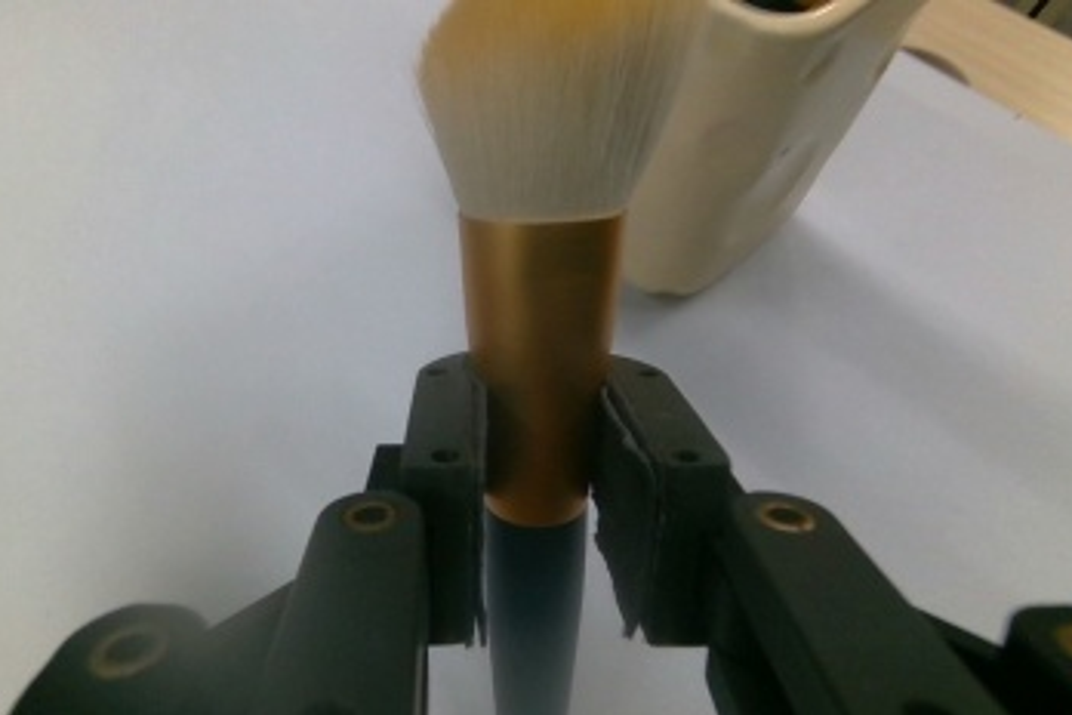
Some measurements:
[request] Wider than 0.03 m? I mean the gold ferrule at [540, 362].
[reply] no
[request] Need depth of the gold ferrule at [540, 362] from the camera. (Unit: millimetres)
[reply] 80 mm
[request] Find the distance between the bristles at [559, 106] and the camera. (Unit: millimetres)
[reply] 69 mm
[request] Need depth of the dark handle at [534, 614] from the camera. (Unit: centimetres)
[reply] 9.8 cm
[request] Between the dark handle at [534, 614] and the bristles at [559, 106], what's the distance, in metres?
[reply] 0.070 m
